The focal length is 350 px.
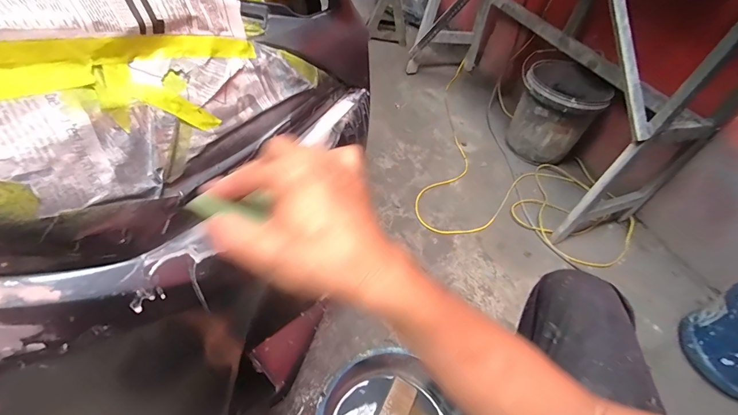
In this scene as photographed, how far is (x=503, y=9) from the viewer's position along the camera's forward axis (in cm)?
165.6

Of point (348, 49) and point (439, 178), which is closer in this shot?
point (348, 49)

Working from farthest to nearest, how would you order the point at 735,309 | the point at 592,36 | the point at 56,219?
the point at 592,36 > the point at 735,309 > the point at 56,219

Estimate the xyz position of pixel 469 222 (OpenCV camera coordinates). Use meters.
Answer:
(0.350, 0.053, 1.215)

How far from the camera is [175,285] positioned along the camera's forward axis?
10.76 inches

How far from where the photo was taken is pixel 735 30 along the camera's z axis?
0.755m

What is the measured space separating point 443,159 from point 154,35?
1.259m

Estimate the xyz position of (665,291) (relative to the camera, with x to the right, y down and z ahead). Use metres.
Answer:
(0.930, 0.263, 1.095)

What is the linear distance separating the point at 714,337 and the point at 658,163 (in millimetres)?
504

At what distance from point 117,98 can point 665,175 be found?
143.1 cm

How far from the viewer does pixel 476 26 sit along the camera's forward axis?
179.3cm

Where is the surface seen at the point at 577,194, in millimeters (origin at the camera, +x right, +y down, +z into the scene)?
(819, -51, 1370)

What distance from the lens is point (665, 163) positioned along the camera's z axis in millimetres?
1075

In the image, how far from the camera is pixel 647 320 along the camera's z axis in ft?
3.303

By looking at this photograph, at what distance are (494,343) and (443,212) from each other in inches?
39.23

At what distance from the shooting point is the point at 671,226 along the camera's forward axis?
1180 millimetres

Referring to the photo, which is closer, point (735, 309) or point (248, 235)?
point (248, 235)

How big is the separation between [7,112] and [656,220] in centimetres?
159.4

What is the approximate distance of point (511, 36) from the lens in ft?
5.455

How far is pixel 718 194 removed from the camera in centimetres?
102.6

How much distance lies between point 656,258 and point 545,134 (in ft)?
1.856

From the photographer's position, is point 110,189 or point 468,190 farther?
point 468,190

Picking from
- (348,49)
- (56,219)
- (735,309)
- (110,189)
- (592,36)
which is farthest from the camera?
(592,36)
